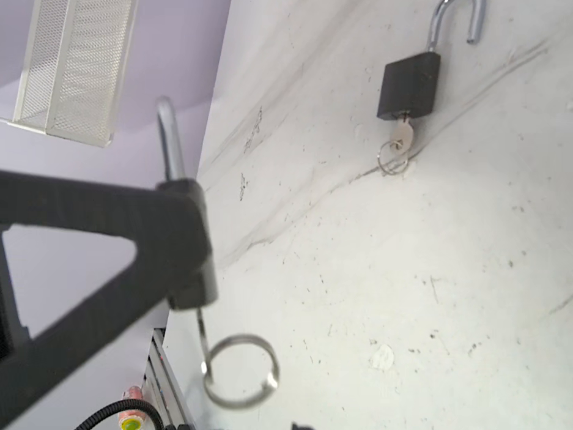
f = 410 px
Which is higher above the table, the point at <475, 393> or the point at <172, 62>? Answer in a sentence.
The one that's higher is the point at <172, 62>.
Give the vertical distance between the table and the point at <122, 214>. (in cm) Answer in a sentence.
The point at <122, 214> is 14.9 centimetres above the table.
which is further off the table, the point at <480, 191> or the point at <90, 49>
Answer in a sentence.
Of the point at <480, 191> and the point at <90, 49>, the point at <90, 49> is higher.
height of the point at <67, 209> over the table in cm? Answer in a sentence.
Relative to the table, the height of the point at <67, 209> is 16.0 centimetres.
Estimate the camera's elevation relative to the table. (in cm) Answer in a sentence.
The camera is 16.1 centimetres above the table.
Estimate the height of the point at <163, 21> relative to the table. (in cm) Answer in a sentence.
Relative to the table, the height of the point at <163, 21> is 7.5 centimetres.
